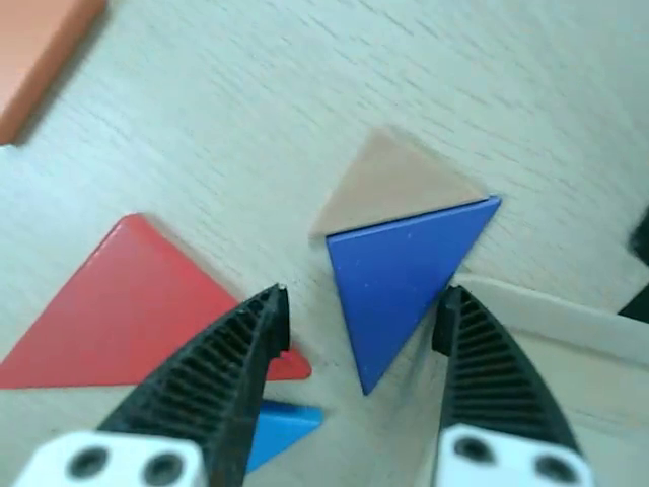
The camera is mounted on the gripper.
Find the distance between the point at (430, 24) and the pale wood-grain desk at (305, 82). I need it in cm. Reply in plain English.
In the real scene, the point at (430, 24) and the pale wood-grain desk at (305, 82) are separated by 3.6 cm, point to point.

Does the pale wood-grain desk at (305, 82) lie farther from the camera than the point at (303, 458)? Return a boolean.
false

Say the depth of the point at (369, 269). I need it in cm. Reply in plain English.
In camera coordinates, the point at (369, 269) has a depth of 13.1 cm.

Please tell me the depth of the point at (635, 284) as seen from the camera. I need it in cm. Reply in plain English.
Judging by eye, the point at (635, 284) is 13.3 cm from the camera.

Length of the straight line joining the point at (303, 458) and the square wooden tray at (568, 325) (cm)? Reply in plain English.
The point at (303, 458) and the square wooden tray at (568, 325) are 9.1 cm apart.

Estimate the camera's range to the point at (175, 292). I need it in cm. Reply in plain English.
The range from the camera to the point at (175, 292) is 13.4 cm.

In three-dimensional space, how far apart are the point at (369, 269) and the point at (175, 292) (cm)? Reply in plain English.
From the point at (369, 269) to the point at (175, 292) it is 5.7 cm.

